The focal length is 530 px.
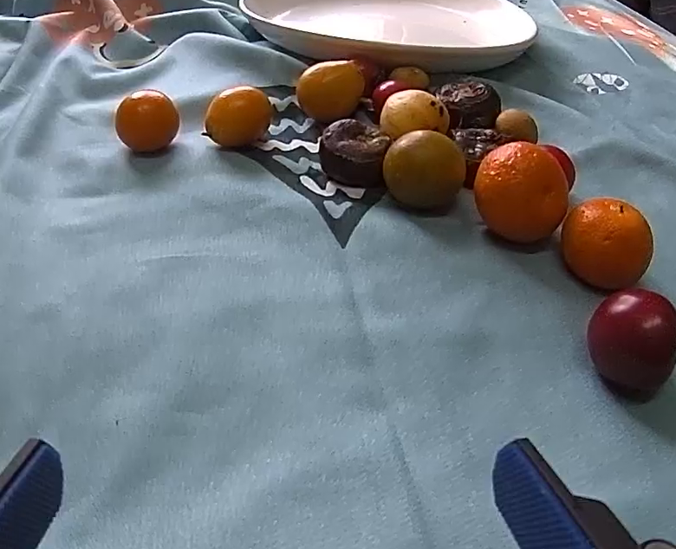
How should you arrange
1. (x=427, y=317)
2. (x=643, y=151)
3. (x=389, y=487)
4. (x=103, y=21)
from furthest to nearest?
(x=103, y=21), (x=643, y=151), (x=427, y=317), (x=389, y=487)

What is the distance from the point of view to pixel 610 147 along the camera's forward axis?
289 mm

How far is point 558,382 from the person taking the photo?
18.6 centimetres

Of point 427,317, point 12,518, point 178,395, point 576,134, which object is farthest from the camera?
point 576,134

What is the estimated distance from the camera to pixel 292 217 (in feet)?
0.814

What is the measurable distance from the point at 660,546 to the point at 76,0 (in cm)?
57.5

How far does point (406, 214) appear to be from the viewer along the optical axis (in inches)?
10.06

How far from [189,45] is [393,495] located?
0.375 meters

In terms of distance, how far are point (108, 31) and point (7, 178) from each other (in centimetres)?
22.0

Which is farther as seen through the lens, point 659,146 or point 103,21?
point 103,21

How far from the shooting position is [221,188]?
263mm

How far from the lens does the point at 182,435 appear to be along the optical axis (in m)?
0.164

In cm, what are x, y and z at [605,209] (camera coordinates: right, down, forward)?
(11.9, -2.9, 21.4)

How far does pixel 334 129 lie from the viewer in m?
0.274

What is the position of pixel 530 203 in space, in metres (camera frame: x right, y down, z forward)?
(0.086, -0.031, 0.225)

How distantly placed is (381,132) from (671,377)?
18.7 cm

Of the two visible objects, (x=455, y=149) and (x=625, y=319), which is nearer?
(x=625, y=319)

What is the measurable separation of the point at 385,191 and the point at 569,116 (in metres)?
0.149

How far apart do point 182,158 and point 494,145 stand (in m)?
0.171

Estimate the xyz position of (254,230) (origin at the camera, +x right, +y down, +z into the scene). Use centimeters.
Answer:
(-3.8, -2.0, 24.2)

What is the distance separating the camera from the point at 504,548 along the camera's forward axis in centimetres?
13.3

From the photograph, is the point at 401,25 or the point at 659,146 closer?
the point at 659,146

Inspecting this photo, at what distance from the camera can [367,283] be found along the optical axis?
22.1cm
